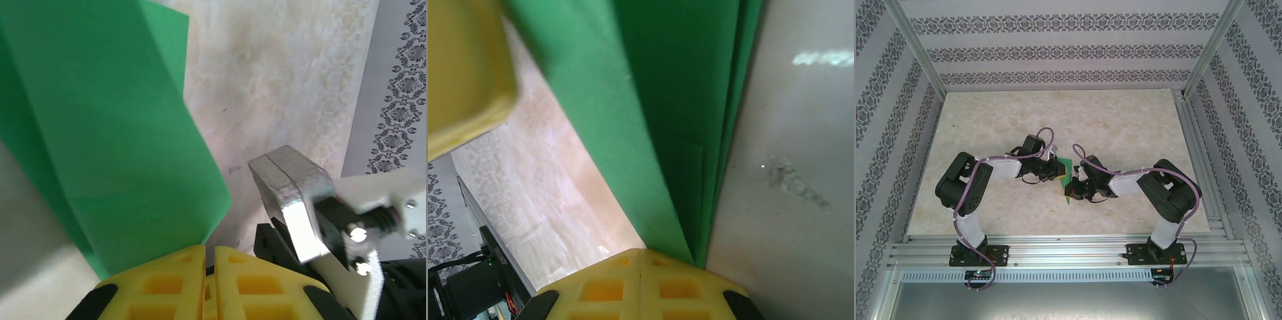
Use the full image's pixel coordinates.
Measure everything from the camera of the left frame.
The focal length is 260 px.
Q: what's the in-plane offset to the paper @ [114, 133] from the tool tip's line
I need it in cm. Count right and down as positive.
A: -3.3, -4.1
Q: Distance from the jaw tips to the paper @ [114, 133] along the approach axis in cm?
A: 1.5
